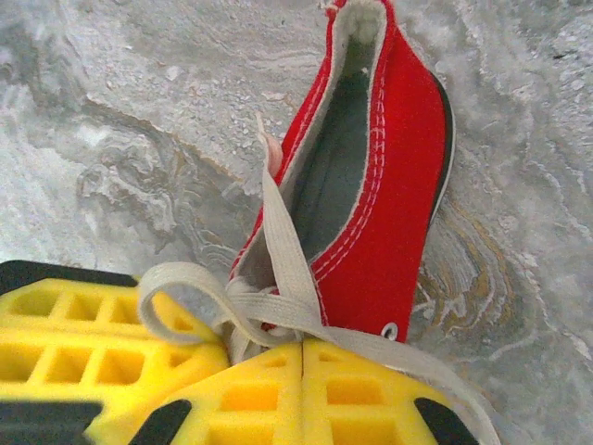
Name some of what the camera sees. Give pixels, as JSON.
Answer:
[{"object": "lace strands", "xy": [283, 236]}]

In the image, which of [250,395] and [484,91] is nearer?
[250,395]

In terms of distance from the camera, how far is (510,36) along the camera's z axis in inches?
5.86

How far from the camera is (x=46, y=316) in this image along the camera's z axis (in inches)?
4.07

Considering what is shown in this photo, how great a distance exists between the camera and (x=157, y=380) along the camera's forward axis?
92 mm

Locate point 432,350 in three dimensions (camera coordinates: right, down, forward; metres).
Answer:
(0.055, 0.052, 0.147)

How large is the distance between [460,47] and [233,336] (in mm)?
151

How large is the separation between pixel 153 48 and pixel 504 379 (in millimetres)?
273

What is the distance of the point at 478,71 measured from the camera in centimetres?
15.3

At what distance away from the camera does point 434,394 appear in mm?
65

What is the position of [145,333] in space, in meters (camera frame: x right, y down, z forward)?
(-0.043, 0.031, 0.102)

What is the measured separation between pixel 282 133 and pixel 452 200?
0.299 ft

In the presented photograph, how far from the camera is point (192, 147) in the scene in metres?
0.218

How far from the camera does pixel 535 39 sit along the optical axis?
0.475 ft

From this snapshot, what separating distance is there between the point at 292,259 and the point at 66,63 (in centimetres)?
29.6

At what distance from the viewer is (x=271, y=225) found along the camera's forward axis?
111 millimetres

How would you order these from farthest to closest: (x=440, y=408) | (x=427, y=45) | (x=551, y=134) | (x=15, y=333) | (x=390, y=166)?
(x=427, y=45) > (x=551, y=134) > (x=390, y=166) > (x=15, y=333) > (x=440, y=408)

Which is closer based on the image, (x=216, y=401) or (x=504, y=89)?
(x=216, y=401)
